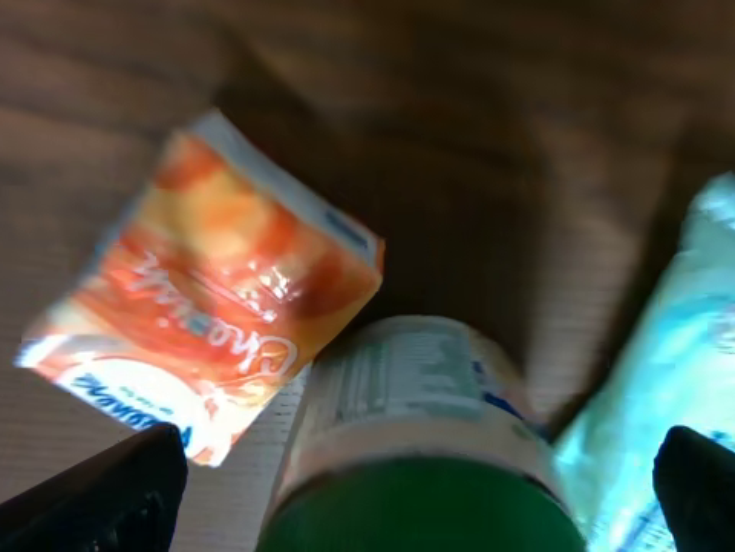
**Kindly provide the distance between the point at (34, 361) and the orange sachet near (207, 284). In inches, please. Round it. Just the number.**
2

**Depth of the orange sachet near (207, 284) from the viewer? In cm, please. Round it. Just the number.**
11

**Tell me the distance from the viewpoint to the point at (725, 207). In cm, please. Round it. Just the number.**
11

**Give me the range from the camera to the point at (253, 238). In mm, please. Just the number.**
108

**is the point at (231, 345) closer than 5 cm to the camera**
No.

